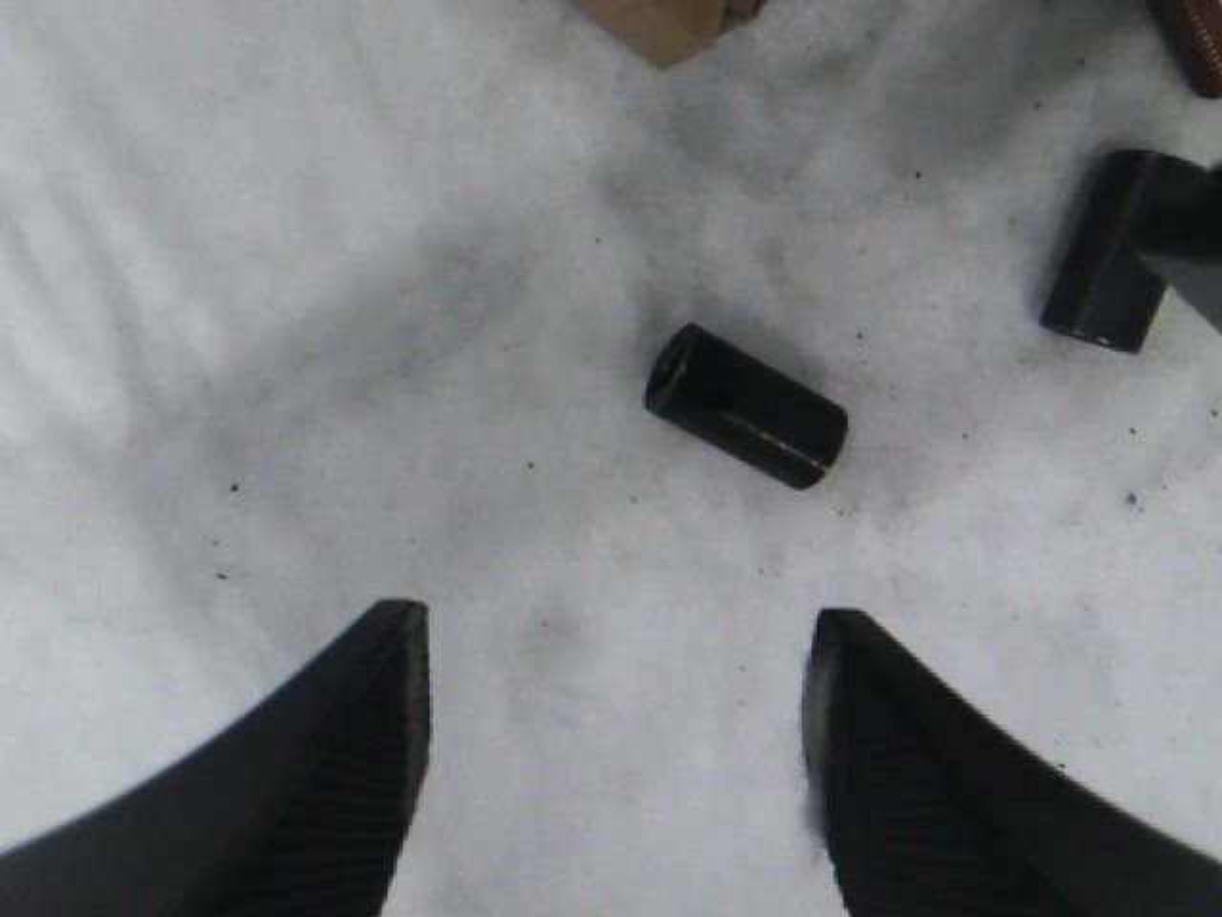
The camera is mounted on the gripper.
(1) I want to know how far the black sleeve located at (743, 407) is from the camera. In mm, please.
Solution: About 160 mm from the camera.
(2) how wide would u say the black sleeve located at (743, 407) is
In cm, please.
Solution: Roughly 1.7 cm.
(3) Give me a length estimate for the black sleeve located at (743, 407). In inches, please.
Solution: 1.4 in or so.
